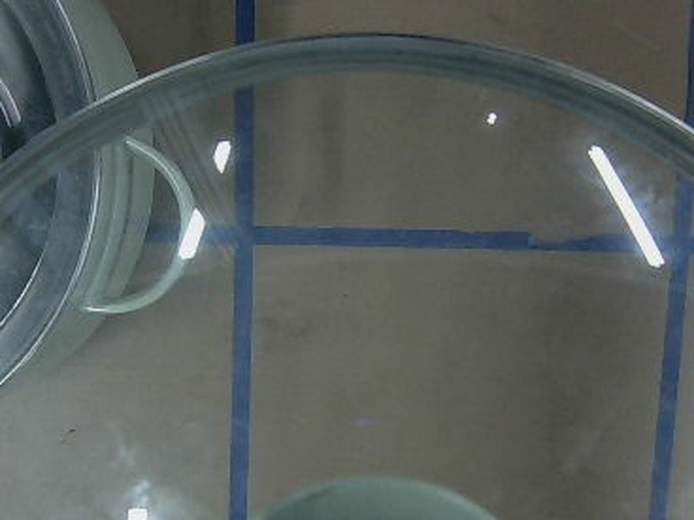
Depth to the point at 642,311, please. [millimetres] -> 482 mm, roughly.
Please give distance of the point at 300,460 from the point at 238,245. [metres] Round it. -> About 0.12 m apart.
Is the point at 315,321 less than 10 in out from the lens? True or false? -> False.
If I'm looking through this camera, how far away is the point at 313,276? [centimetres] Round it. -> 47 cm, roughly.
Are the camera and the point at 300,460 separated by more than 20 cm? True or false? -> True.
